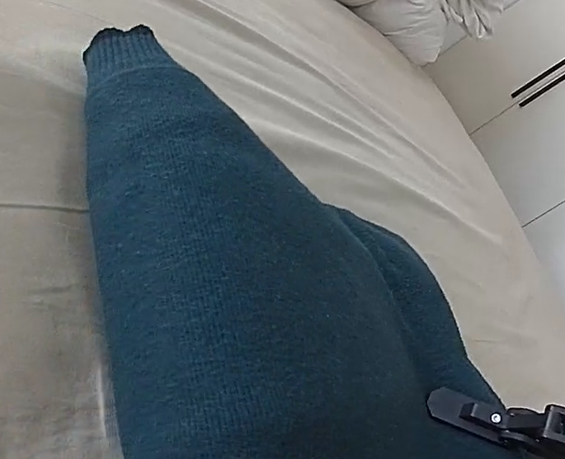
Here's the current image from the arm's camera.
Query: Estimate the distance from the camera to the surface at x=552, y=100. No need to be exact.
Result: 1.83 meters
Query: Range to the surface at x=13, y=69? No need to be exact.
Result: 0.24 meters
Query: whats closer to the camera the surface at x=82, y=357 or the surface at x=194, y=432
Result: the surface at x=194, y=432
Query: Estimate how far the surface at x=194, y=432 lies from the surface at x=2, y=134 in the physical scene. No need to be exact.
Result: 0.17 meters
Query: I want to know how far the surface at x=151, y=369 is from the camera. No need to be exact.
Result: 0.15 meters
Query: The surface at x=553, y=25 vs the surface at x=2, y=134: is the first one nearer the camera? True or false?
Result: false
